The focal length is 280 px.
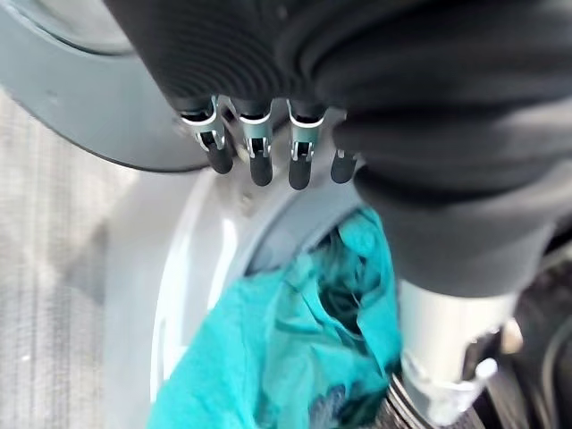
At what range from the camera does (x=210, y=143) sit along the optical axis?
0.139 metres

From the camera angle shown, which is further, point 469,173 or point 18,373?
point 18,373

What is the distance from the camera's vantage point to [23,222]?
1.229 feet

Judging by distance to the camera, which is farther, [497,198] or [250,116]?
[250,116]

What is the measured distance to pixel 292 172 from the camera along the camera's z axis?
176 mm

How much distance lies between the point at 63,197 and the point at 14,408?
27.7 cm

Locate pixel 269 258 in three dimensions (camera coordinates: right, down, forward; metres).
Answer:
(-0.019, 0.024, 0.241)

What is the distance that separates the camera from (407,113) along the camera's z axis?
53 mm

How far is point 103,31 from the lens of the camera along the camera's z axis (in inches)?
6.68

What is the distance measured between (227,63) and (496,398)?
0.246 m

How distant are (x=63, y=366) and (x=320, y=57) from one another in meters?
0.479

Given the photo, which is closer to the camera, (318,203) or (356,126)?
(356,126)

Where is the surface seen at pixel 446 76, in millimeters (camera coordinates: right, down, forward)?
(24, -24, 43)

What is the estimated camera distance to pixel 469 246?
63mm

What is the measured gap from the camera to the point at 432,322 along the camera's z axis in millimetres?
84

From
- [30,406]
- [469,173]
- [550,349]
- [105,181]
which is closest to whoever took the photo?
[469,173]

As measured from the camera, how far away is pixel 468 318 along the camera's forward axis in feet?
0.250

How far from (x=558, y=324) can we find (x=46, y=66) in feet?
1.164

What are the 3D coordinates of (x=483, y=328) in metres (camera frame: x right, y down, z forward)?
(0.052, 0.027, 0.077)

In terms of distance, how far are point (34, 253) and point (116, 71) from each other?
0.305 metres

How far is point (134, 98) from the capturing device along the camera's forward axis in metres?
0.231

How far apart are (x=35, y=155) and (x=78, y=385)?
1.081 feet

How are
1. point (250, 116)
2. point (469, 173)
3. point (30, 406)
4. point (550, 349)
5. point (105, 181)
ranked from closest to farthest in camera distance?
point (469, 173)
point (250, 116)
point (550, 349)
point (30, 406)
point (105, 181)
